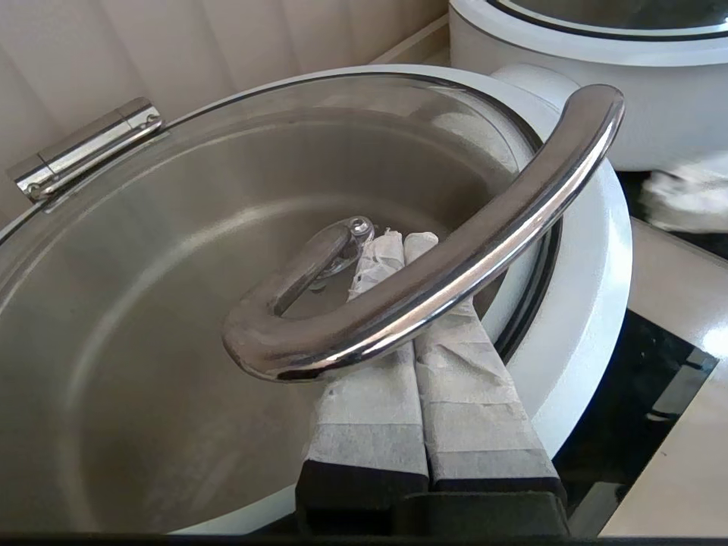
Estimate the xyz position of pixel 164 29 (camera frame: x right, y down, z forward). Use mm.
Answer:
(-169, -207, 416)

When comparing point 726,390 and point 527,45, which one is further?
point 527,45

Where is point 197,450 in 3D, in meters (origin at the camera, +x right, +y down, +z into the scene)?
(-0.108, 0.116, 0.316)

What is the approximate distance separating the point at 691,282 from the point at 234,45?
43.3 cm

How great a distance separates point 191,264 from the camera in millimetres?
382

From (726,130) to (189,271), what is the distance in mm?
431

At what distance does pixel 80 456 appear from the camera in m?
0.29

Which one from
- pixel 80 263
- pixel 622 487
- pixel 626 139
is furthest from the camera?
pixel 626 139

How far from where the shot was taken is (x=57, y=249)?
0.32 m

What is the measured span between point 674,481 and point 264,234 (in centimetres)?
31.7

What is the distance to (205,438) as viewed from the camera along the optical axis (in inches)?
12.61

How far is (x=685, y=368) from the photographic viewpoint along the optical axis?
0.31 m

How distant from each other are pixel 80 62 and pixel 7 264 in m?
0.18

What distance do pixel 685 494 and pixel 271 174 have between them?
33.8 centimetres

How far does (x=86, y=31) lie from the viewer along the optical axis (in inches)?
15.02

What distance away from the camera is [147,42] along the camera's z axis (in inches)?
16.20

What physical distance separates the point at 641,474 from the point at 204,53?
0.47 metres

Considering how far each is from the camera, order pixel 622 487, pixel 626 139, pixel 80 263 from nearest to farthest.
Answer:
pixel 622 487 < pixel 80 263 < pixel 626 139

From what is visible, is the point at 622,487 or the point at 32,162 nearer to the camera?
the point at 622,487

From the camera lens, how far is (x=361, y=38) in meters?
0.55

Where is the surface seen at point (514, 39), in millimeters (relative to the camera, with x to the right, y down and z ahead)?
(114, -178, 374)

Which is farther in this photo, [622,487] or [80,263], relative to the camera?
[80,263]

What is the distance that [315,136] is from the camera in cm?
34.9
